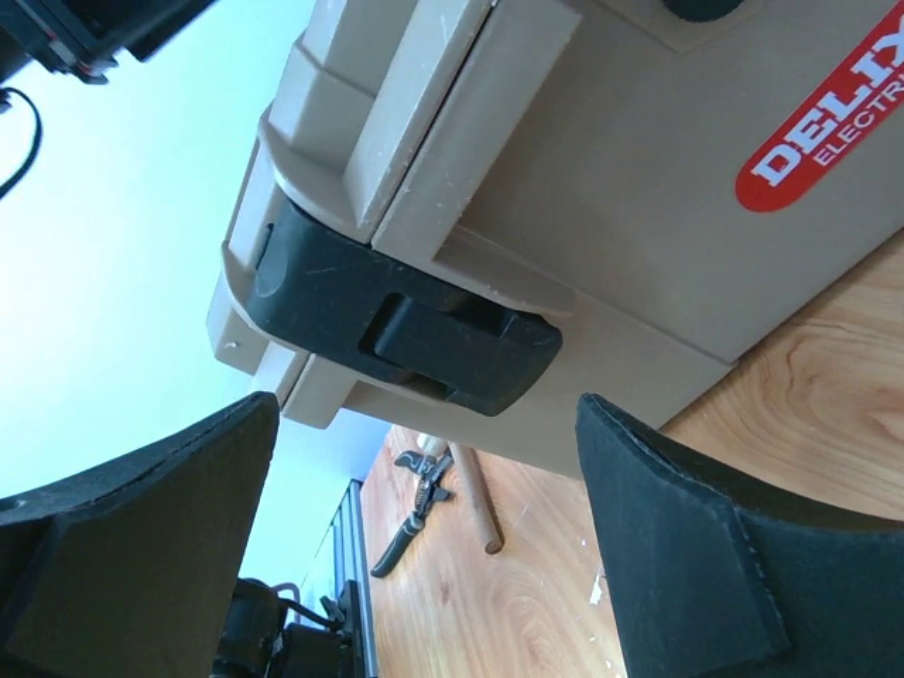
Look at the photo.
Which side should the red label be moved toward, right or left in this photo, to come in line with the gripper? left
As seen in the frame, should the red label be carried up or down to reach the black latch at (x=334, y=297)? down
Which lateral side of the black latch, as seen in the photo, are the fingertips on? right
